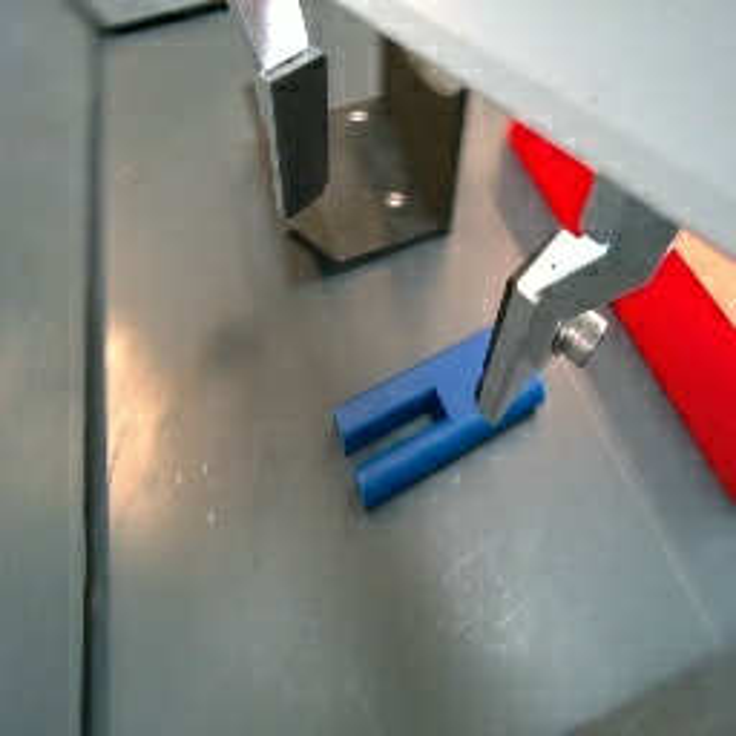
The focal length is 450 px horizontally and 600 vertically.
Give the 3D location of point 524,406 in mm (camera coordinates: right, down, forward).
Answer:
(82, 13, 222)

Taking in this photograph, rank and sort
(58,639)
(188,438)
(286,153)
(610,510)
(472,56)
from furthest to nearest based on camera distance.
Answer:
(188,438) → (610,510) → (58,639) → (286,153) → (472,56)

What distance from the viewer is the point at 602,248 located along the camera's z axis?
0.299 ft

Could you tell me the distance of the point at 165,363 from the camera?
25.5 cm

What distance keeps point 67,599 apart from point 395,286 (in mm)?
201

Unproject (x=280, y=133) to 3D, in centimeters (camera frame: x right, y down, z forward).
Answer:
(-2.6, -5.7, 14.4)

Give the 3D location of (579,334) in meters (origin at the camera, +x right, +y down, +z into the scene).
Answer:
(0.053, -0.007, 0.108)

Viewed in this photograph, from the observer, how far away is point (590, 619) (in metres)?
0.190

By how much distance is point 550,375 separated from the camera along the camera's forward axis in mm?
243

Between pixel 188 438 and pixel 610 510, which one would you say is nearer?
pixel 610 510

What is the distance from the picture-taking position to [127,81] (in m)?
0.383

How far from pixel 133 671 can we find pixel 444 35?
207 millimetres

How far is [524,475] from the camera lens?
0.219 meters

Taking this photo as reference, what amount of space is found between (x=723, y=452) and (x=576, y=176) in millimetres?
136

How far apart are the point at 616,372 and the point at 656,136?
0.209 metres

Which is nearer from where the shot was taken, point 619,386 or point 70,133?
point 619,386

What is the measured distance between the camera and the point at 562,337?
10.9 centimetres

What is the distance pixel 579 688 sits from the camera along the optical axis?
7.05 inches

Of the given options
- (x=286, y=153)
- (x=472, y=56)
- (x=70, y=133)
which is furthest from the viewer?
(x=70, y=133)

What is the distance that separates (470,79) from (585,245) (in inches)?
1.49

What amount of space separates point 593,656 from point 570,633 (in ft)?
0.033

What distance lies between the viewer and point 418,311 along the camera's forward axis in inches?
10.41
